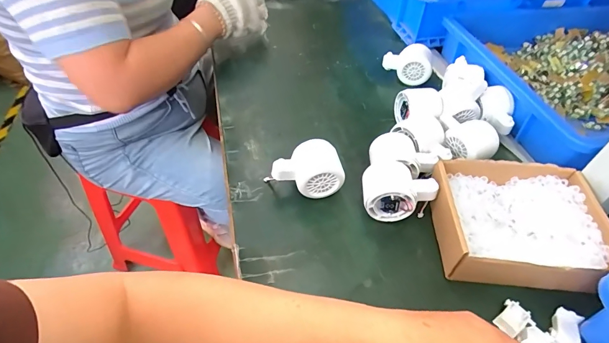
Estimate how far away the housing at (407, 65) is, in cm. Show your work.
Edges: (381, 64), (431, 64)
Physical span ≈ 8.8 cm
Apparent span = 431 - 381 = 50 px
Focal length ≈ 350 px
Depth = focal length × physical span / apparent span = 350 × 8.8 / 50 = 61.6 cm
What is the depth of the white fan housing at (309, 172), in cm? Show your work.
Edges: (263, 178), (345, 178)
Physical span ≈ 10.0 cm
Apparent span = 345 - 263 = 82 px
Depth = focal length × physical span / apparent span = 350 × 10.0 / 82 = 42.7 cm
